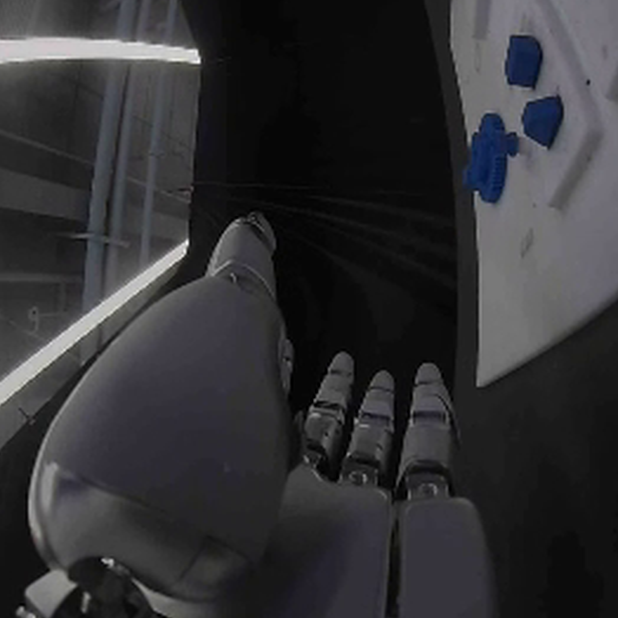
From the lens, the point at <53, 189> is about 1.64 m away.
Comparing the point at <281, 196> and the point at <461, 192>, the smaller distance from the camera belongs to the point at <461, 192>.
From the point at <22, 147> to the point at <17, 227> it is 0.45 m.
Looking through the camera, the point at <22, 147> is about 1.38 m away.
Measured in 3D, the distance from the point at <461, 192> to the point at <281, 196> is 1.06 m.
